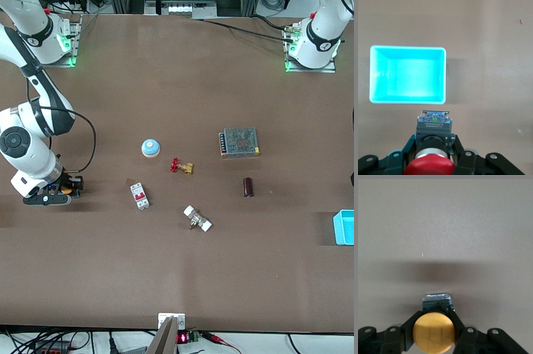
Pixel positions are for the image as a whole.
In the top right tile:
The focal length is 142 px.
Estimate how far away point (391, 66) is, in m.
0.338
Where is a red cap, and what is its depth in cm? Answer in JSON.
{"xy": [430, 166], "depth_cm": 10.0}
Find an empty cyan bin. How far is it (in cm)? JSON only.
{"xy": [406, 75], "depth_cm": 34.0}
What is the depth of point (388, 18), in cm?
33.6
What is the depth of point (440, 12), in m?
0.342
